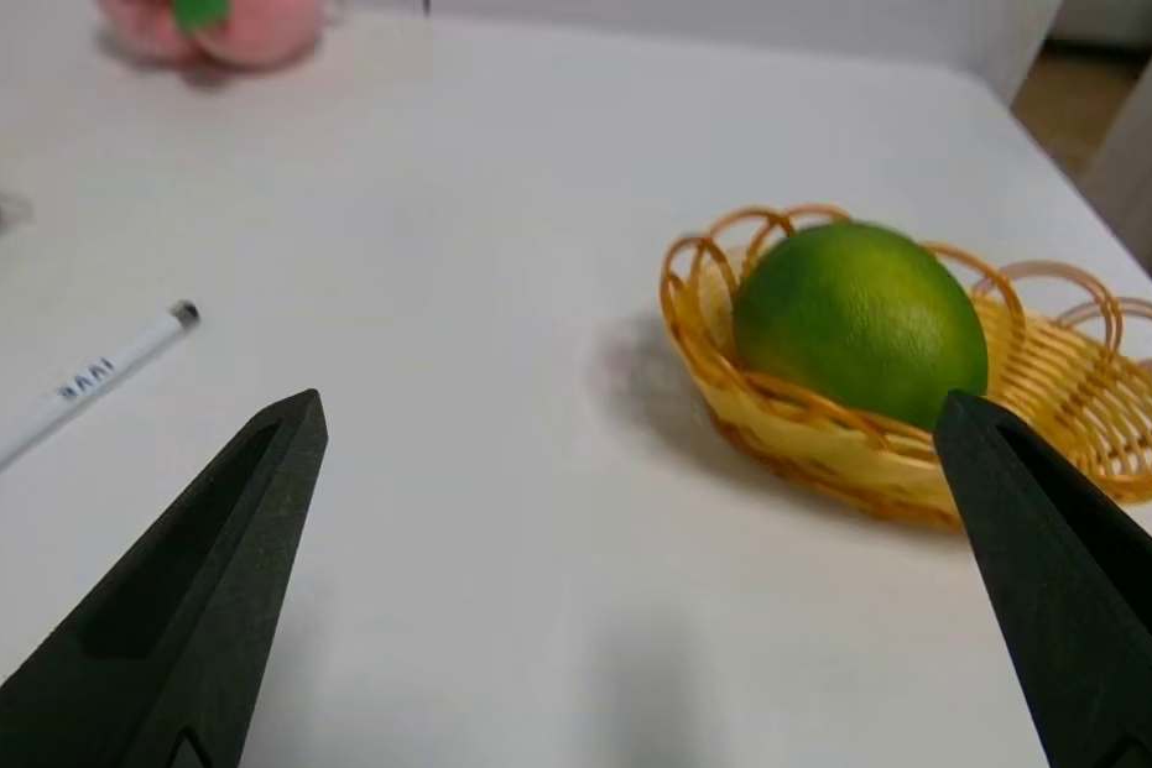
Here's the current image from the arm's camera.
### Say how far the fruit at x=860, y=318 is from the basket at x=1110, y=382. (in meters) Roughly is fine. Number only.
0.09

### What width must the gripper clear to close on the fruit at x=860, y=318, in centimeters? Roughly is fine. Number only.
6

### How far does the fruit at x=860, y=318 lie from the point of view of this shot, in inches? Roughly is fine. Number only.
9

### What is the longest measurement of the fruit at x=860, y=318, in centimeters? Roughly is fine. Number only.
8

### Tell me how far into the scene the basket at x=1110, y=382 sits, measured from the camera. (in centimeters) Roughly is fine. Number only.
25

